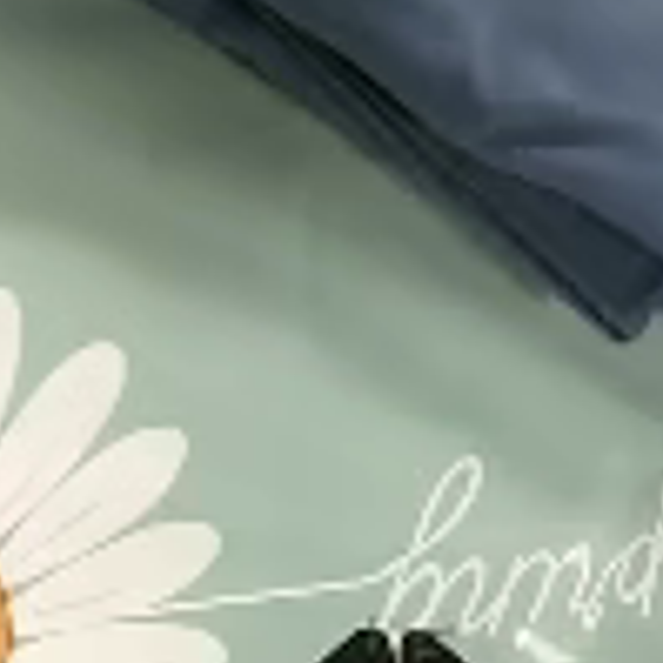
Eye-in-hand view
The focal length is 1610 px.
distance camera to the spot at [358, 572] (cm): 31.4
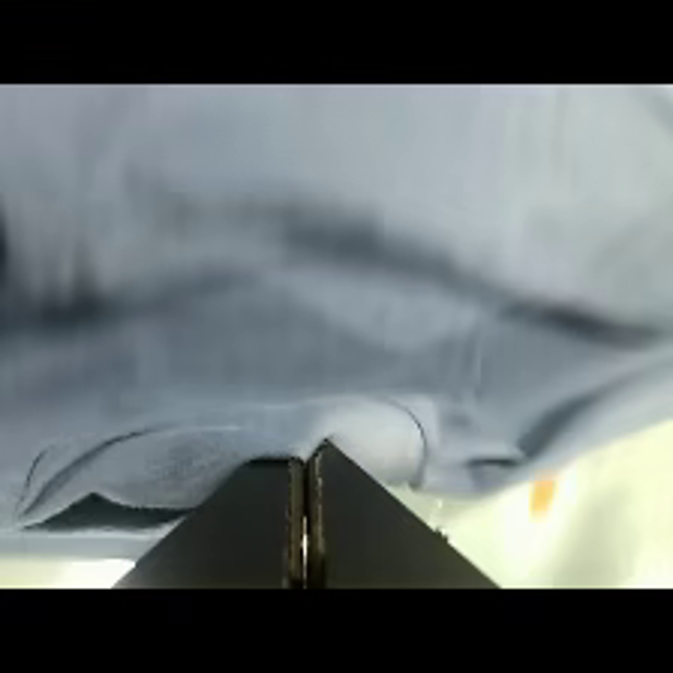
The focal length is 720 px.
distance camera to the spot at [542, 566] (cm): 53.5
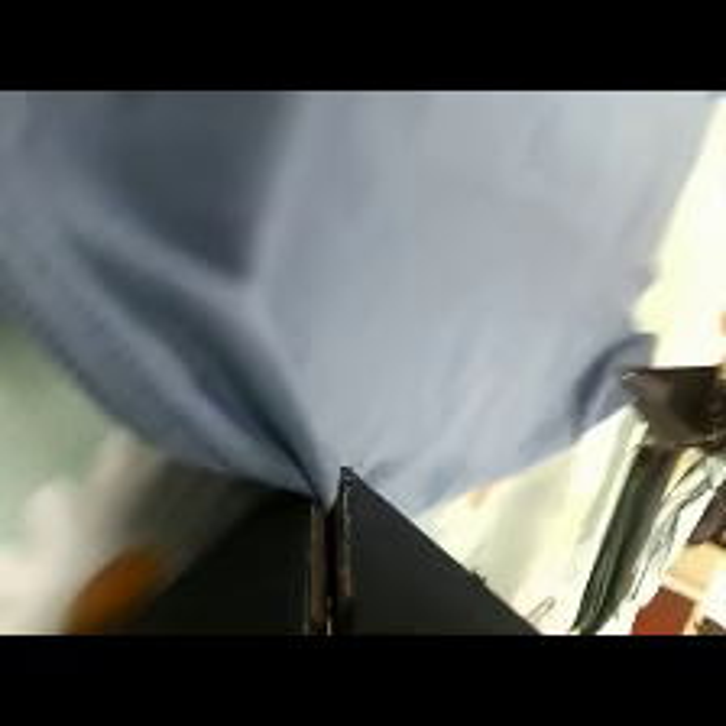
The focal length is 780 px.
distance camera to the spot at [183, 555] (cm): 27.1
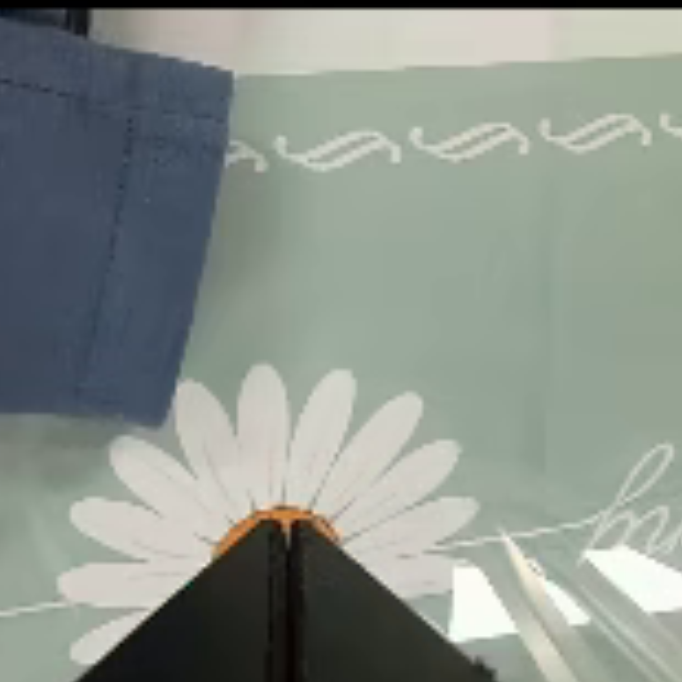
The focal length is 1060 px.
distance camera to the spot at [411, 90] (cm): 26.8
